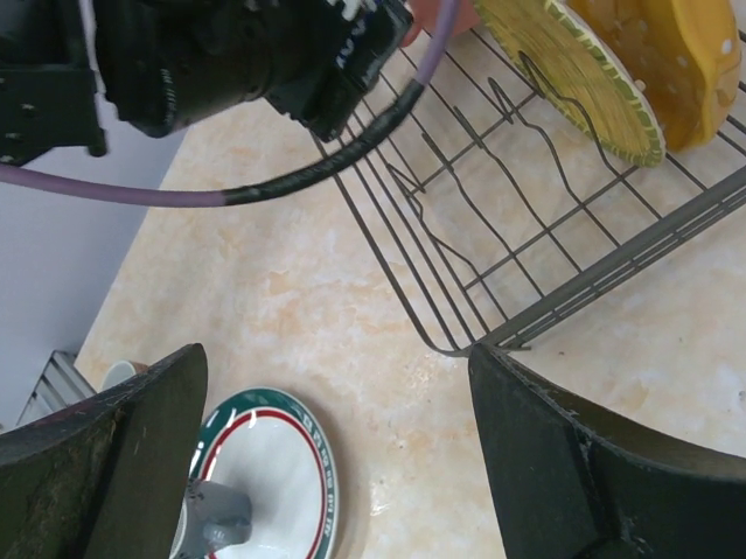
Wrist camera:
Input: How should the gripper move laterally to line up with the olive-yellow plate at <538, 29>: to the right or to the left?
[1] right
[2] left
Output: 1
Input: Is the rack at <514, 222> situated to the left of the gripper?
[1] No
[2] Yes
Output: 1
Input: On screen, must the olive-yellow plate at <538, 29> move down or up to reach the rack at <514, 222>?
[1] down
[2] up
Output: 1
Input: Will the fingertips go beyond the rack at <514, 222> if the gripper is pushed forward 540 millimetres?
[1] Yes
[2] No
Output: 1
